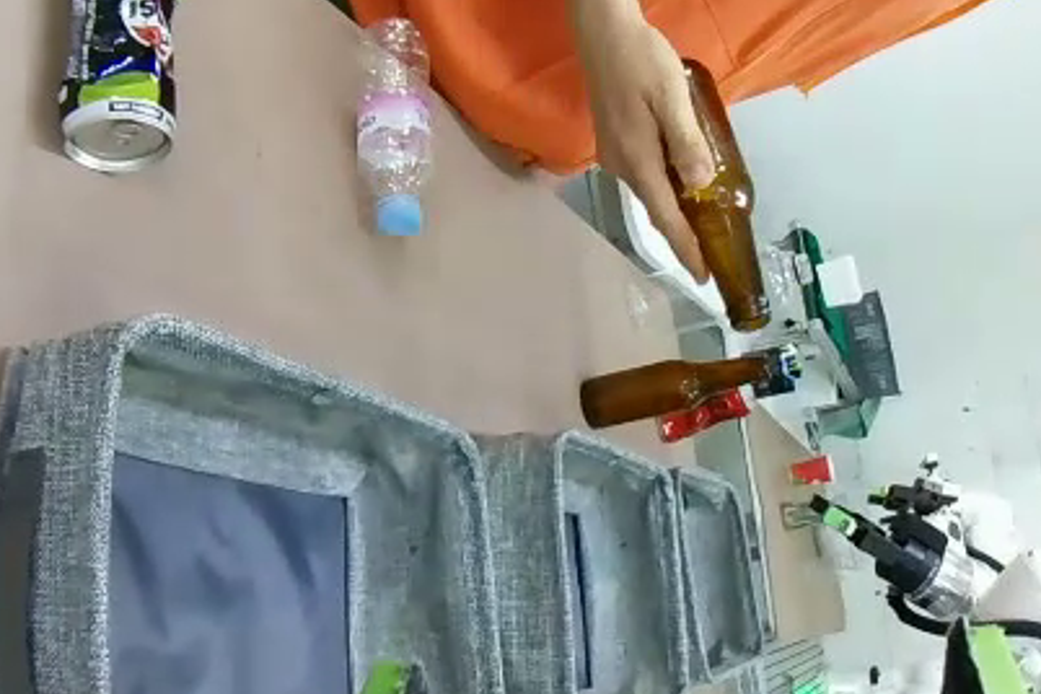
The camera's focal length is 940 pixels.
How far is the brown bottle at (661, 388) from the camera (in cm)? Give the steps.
Real size ≈ 19.0 cm
Edges: (584, 404), (769, 367)
Size in pixels = √((769 − 584)² + (404 − 367)²) = 189 px
Depth = focal length × real size ÷ size in pixels = 940 × 19.0 ÷ 189 = 94.5 cm
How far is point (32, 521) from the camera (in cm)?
31.7
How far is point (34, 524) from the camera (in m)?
0.317
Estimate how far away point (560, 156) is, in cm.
90.3
